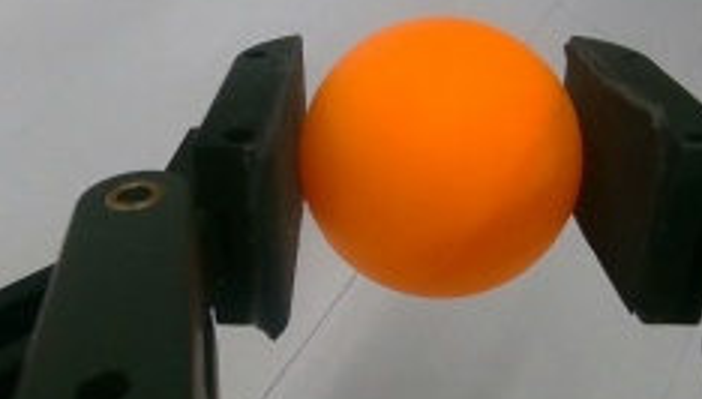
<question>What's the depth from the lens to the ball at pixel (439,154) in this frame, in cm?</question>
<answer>From the viewpoint of this photo, the ball at pixel (439,154) is 8.5cm away.</answer>
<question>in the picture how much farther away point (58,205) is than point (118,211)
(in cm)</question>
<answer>Point (58,205) is more remote from the camera than point (118,211) by 10.9cm.</answer>
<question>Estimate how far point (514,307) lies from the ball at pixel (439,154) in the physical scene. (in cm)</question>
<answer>The ball at pixel (439,154) and point (514,307) sit about 11.6cm from each other.</answer>
